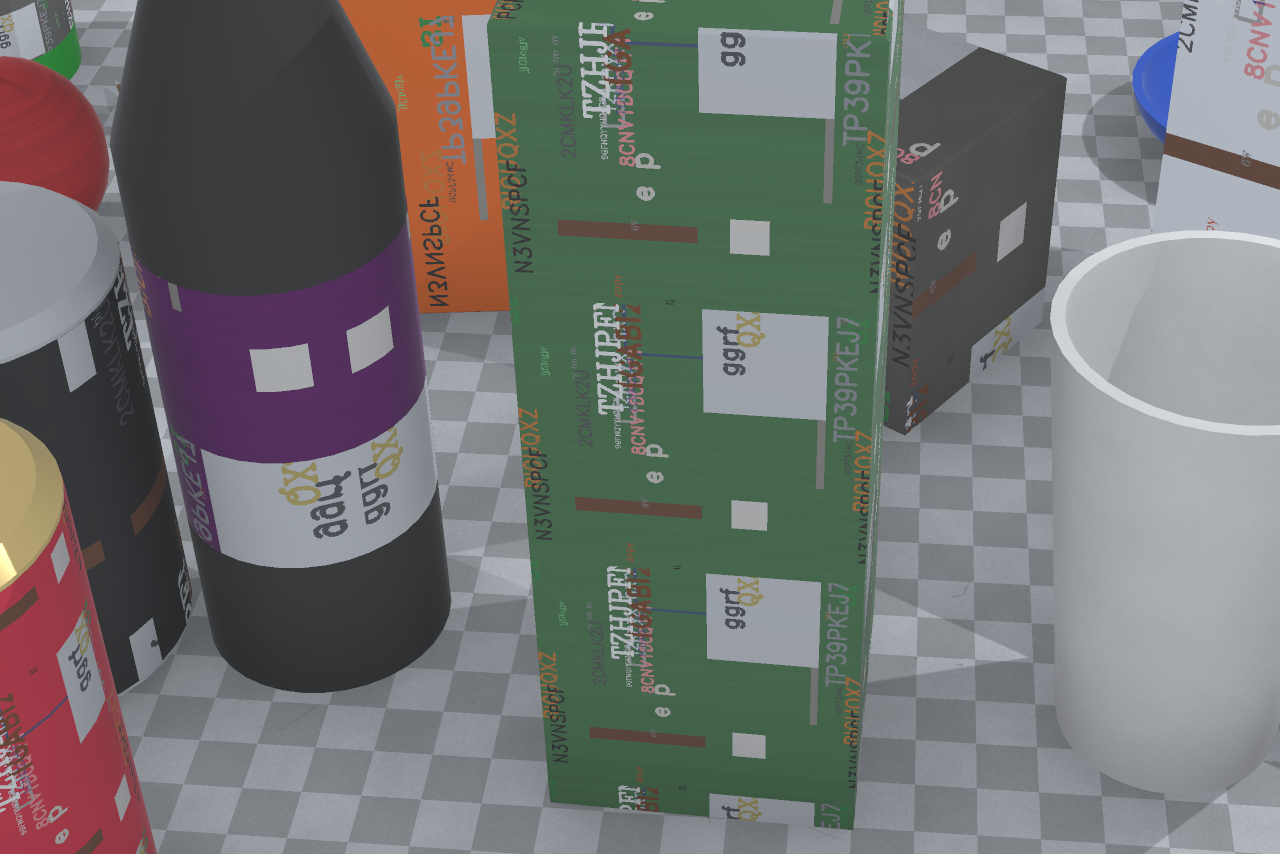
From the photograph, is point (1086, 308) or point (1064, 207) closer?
point (1086, 308)

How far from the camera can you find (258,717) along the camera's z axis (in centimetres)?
51.1

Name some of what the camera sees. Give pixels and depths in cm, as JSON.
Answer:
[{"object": "cup", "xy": [1168, 508], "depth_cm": 42.6}]

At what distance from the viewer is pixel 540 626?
45.3 centimetres

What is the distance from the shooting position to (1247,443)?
0.409 m

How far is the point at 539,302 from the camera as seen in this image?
1.316 feet

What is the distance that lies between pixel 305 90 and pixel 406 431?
0.296 feet

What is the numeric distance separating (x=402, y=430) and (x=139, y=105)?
9.6 centimetres

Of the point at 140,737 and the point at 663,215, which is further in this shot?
the point at 140,737

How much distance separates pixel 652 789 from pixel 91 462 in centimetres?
14.3

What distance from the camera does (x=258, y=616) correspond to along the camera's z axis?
0.504 metres

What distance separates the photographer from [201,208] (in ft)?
1.424

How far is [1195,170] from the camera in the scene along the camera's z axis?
562 mm

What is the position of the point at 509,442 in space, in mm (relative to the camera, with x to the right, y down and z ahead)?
(-36, 4, 591)

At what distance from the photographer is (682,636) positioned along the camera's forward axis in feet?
1.471

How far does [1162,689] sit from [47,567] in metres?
0.232

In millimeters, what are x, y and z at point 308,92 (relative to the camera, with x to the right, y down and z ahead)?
(-66, -67, 431)

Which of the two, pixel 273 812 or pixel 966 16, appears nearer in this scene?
pixel 273 812
